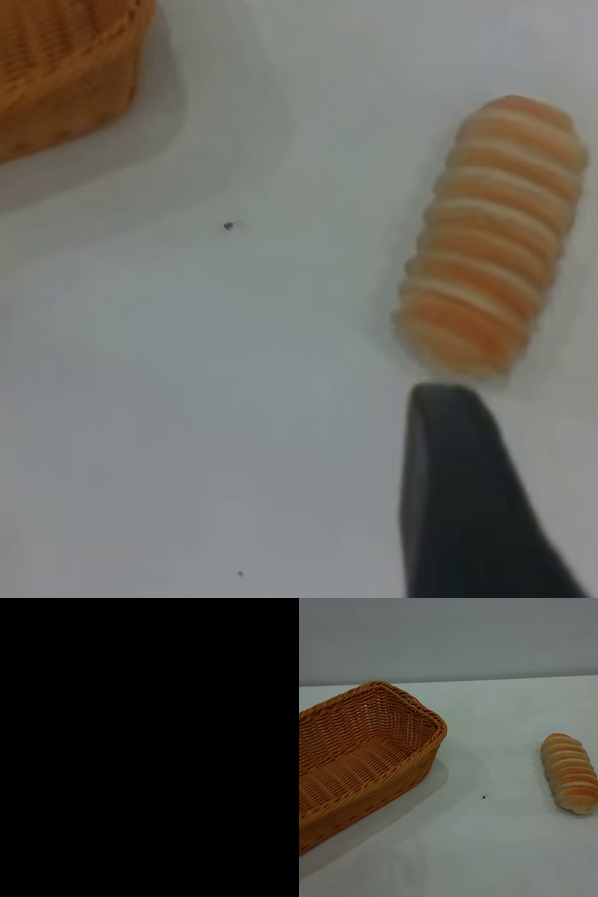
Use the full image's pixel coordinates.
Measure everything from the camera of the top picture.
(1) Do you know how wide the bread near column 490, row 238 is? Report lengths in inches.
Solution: I'd put it at 2.5 in.
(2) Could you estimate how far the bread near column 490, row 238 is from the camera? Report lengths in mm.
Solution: 467 mm.
